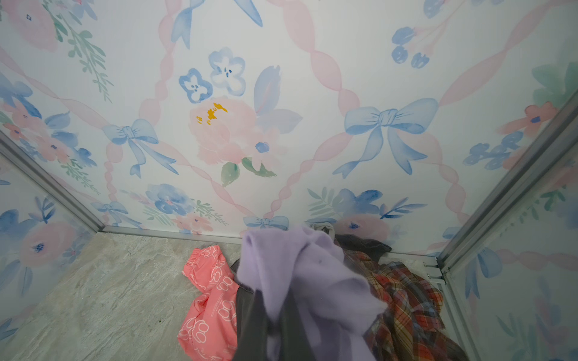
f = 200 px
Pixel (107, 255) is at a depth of 27.3 in.
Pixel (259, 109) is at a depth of 15.3 in.
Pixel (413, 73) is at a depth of 12.0 in.
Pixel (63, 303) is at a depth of 23.5 in.
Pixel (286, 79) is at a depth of 13.6 in.
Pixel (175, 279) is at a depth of 23.9 in.
